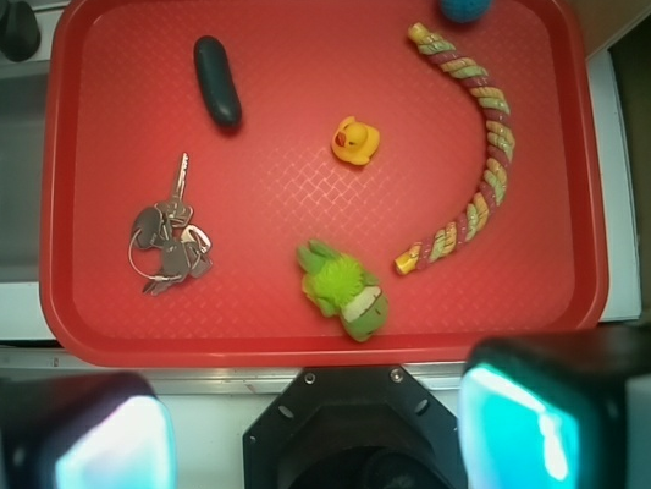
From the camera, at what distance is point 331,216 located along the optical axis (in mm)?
290

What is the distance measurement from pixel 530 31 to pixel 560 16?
23 millimetres

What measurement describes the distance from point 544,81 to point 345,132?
0.17 metres

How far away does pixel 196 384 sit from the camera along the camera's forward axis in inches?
11.04

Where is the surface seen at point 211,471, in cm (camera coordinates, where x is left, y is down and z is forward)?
(8.1, 16.1, 27.6)

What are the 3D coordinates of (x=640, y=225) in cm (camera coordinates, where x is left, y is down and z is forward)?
(-24.8, -1.5, 30.4)

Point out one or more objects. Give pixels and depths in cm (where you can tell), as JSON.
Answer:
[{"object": "tuft", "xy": [342, 284], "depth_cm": 25.3}, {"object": "rope", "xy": [501, 149]}]

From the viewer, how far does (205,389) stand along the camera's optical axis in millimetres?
280

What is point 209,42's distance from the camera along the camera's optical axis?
0.29 m

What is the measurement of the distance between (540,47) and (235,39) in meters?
0.24

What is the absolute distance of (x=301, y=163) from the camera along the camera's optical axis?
0.29 m

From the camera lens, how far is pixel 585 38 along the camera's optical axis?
0.963 feet

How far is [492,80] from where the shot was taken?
11.61 inches

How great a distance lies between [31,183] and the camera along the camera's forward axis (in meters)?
0.29

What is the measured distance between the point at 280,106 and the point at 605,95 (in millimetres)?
263
